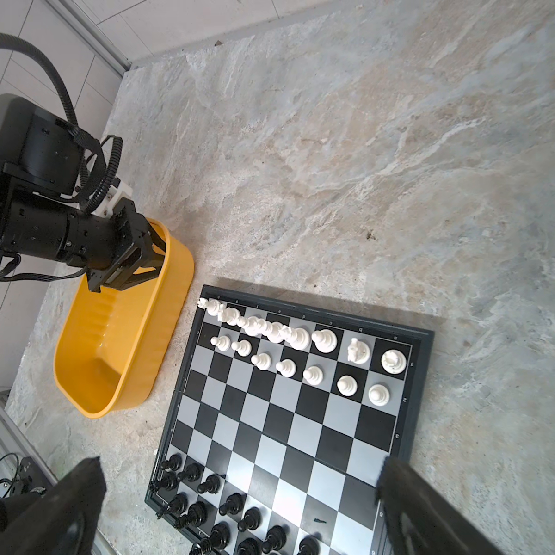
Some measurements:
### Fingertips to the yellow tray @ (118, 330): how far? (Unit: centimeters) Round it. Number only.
44

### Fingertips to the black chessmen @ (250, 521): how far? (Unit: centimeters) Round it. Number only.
24

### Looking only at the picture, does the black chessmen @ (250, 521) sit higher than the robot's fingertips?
no

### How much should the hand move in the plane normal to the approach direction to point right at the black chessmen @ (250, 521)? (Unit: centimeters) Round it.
right by 1; down by 22

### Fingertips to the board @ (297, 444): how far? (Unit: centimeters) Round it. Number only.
21

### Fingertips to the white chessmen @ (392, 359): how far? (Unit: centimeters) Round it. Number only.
19

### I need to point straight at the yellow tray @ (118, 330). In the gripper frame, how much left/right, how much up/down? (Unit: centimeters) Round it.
left by 19; down by 17

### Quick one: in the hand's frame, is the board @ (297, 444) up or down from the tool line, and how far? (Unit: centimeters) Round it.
down by 15

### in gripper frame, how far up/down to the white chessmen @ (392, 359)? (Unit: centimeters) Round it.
down by 6

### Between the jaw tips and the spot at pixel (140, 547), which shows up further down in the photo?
the spot at pixel (140, 547)

